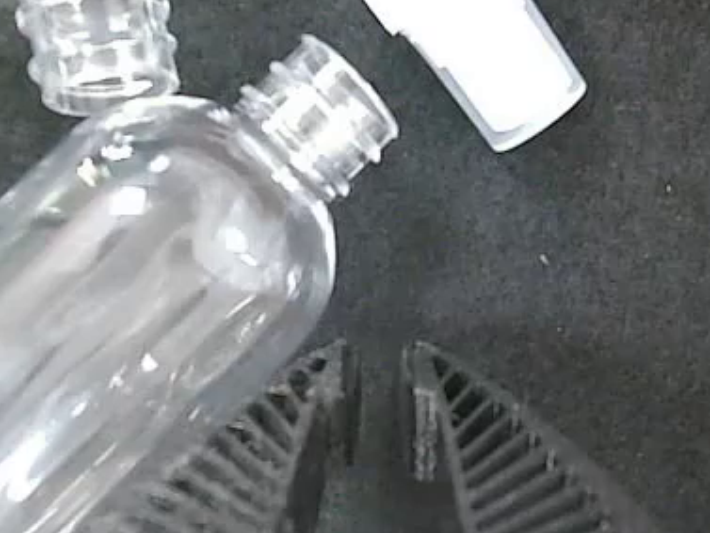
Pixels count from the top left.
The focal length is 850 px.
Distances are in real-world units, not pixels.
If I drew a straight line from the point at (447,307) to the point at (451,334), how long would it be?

0.5 cm

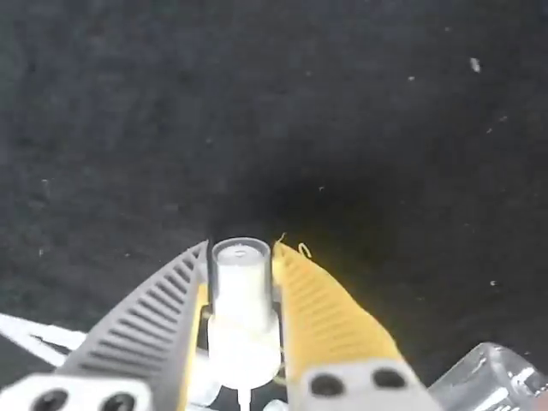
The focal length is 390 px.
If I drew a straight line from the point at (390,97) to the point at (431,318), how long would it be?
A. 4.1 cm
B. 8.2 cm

B. 8.2 cm

